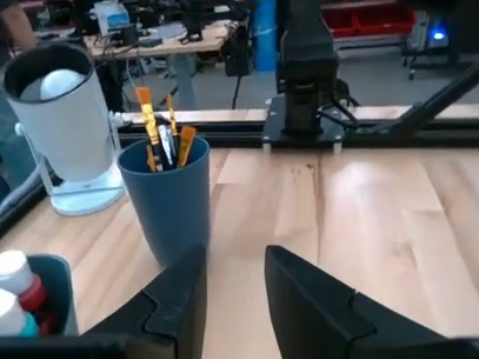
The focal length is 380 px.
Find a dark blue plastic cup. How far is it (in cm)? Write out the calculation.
Pixel: (170, 194)
Edges: (133, 205), (210, 201)
Apparent size = sqrt((210 - 133)^2 + (205 - 201)^2) = 77 px
Actual size ≈ 7.3 cm
Distance from the camera = focal length * actual size / apparent size = 380 * 7.3 / 77 = 36.0 cm
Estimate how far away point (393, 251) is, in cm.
38.3
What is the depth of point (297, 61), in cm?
52.8
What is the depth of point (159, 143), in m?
0.378
